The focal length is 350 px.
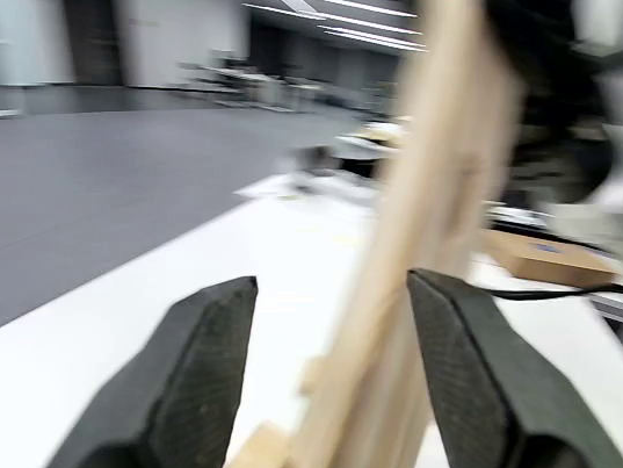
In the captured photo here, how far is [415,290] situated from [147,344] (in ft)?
0.20

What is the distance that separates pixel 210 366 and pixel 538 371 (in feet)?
0.19

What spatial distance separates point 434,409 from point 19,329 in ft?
1.48

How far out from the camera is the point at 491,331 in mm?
62

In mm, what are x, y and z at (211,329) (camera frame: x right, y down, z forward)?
(-20, 19, 67)

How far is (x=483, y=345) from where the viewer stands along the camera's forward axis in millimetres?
59

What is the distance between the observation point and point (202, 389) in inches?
2.45

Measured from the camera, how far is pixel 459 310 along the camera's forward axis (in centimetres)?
6.7

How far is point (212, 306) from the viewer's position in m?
0.07

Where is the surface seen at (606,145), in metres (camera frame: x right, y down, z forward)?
(0.153, -0.045, 0.189)

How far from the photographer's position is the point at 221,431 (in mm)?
71

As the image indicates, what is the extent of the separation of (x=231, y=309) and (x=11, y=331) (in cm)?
42.0

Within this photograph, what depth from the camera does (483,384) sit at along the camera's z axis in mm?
57

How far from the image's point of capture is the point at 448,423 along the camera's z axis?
0.07 meters
